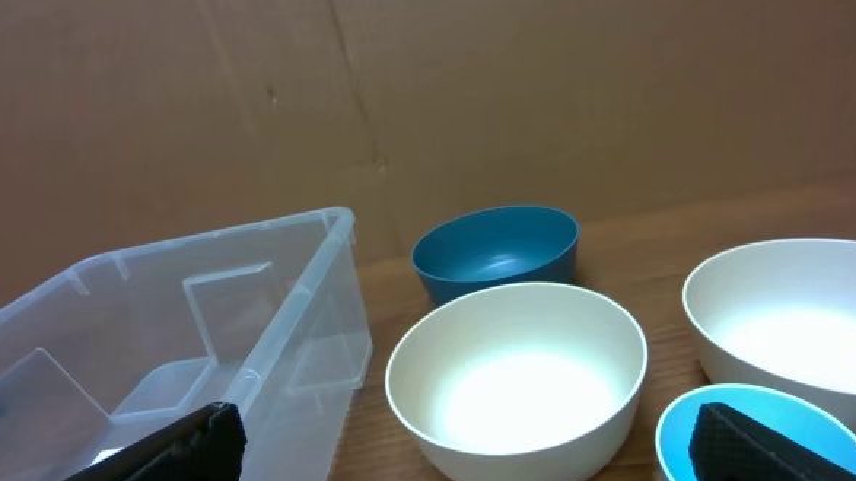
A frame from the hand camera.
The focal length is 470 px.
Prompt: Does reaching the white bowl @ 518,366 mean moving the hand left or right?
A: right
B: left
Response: A

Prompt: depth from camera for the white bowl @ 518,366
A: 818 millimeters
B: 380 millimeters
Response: B

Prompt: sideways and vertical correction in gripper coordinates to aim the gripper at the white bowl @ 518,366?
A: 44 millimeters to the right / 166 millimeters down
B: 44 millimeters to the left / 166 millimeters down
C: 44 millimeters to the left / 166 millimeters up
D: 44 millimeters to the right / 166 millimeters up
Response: A

